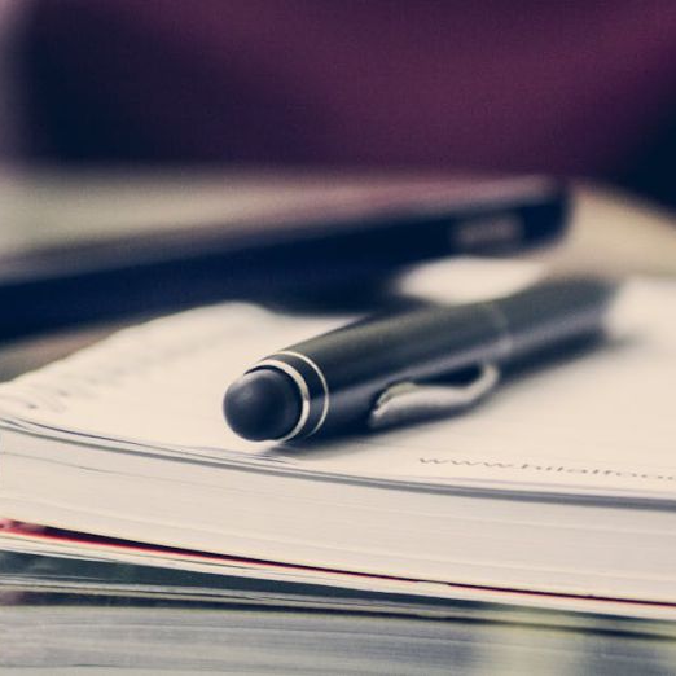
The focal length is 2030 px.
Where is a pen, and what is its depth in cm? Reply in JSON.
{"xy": [407, 363], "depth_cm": 25.5}
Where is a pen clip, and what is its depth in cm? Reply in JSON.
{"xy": [430, 398], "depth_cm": 25.5}
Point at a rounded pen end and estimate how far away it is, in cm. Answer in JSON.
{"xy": [263, 405], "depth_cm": 23.5}
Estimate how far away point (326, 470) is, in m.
0.235
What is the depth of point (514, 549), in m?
0.232
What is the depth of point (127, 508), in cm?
24.4
